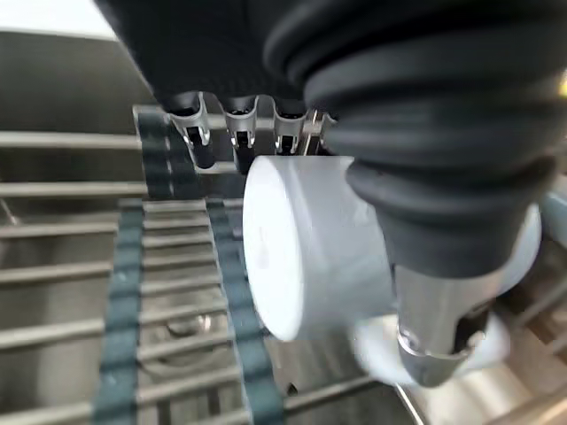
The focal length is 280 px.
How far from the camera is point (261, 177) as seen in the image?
0.137 m

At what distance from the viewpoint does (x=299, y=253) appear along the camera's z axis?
0.107 meters

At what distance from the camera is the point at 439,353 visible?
85mm

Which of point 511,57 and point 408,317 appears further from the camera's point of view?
point 408,317

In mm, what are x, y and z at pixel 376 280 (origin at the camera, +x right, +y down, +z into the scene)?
(35, 21, 113)

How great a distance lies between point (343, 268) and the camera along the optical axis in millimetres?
108

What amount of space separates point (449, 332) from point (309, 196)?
67 millimetres

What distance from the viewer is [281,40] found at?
0.185 ft

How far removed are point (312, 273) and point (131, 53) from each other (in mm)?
89

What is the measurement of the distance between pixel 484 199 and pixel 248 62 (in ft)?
0.221

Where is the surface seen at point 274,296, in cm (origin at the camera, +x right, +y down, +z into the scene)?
(-0.8, 3.3, 13.4)

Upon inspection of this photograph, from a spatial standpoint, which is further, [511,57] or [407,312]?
[407,312]

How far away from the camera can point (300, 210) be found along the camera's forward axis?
11.1cm

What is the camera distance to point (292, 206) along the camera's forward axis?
112 millimetres

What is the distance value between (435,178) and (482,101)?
0.050 ft

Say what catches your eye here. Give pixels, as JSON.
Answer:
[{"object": "cup", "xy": [309, 248]}, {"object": "wire rack", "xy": [62, 266]}]

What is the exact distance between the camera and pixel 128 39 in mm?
69

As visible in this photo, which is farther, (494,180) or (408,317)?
(408,317)
